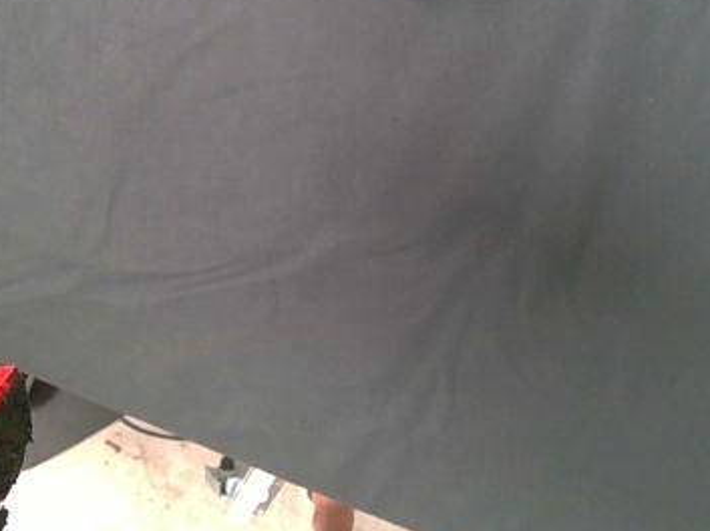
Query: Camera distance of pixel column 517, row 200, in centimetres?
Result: Approx. 32.9 cm
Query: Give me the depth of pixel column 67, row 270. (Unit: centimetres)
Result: Approx. 33.6 cm
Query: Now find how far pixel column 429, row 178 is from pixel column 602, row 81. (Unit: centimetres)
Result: Approx. 7.9 cm
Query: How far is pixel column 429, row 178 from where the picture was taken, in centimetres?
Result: Approx. 32.2 cm
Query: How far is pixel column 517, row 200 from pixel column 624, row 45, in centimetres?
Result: Approx. 7.5 cm
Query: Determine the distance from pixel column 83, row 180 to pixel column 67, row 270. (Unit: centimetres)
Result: Approx. 4.5 cm
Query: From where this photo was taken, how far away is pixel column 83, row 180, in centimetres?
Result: Approx. 31.6 cm
